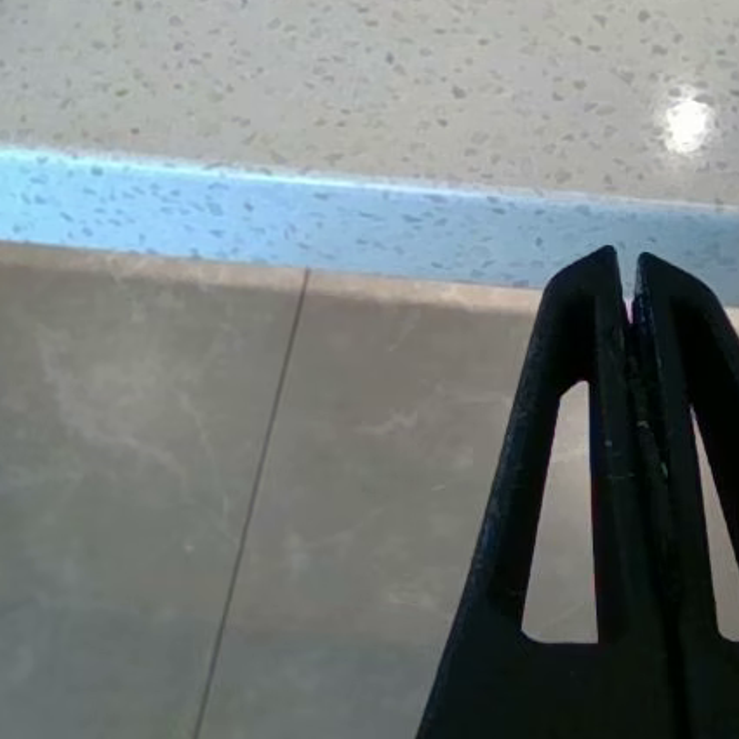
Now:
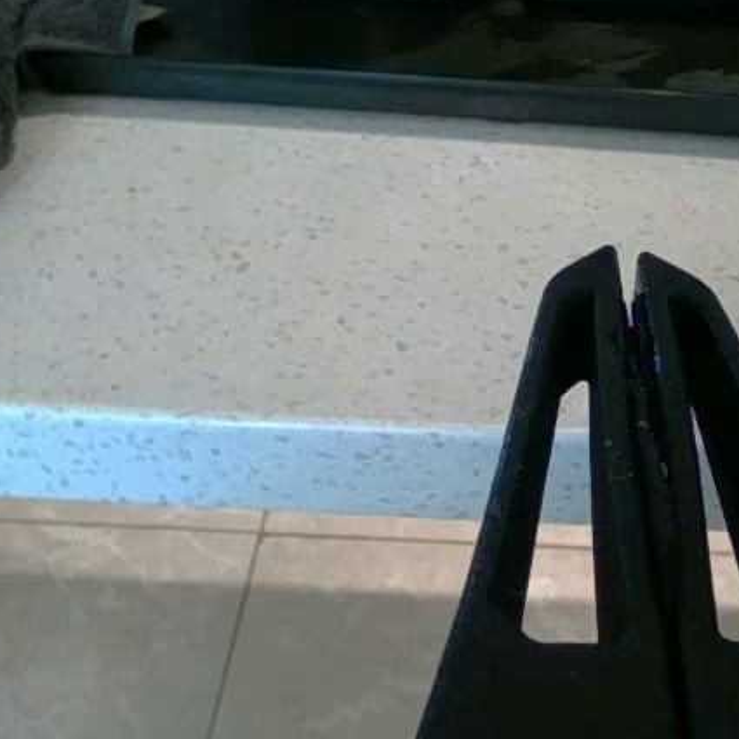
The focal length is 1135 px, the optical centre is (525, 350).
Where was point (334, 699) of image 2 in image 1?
[388, 406]
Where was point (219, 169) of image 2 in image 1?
out of view
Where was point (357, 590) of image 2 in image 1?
[412, 301]
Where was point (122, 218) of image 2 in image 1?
out of view
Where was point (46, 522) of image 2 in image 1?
hidden
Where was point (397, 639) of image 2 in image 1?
[449, 351]
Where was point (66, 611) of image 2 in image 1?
[127, 309]
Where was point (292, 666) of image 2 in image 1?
[348, 373]
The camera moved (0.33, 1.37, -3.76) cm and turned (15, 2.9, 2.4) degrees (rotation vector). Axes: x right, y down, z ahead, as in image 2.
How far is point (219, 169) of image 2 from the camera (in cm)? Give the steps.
Same point in image 1: out of view, so can't triangulate
Estimated depth ≈ 39.8 cm
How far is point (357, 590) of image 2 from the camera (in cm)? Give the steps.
Same point in image 1: (412, 301)
Lens distortion: small
Corrected for the turn = (412, 301) rotated by (-15, -2.9, -2.4) degrees = (354, 609)
Shift in y = 609 − 590 = 19 px
Pixels from centre = 609 − 350 = 259 px
Depth = (focal length × move down − pixels from centre × move ahead) ÷ shift = (1135 × 1.37 − 259 × (-3.76)) ÷ 19 = (1554.95 − (-973.84)) ÷ 19 = 2528.79 ÷ 19 = 133.1 cm
